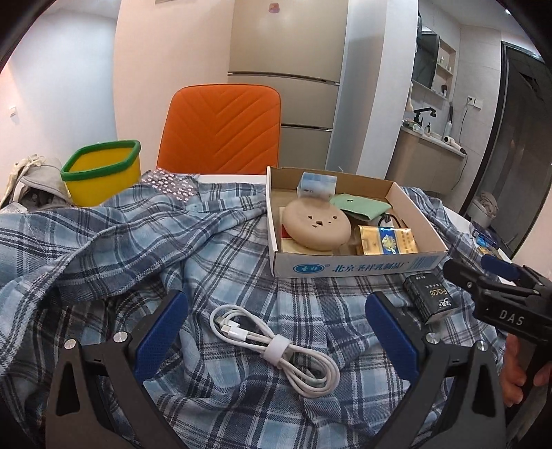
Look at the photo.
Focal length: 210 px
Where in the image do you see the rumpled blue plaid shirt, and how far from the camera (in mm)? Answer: (145,242), 183 mm
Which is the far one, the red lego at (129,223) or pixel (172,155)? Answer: The camera can't see the red lego from here.
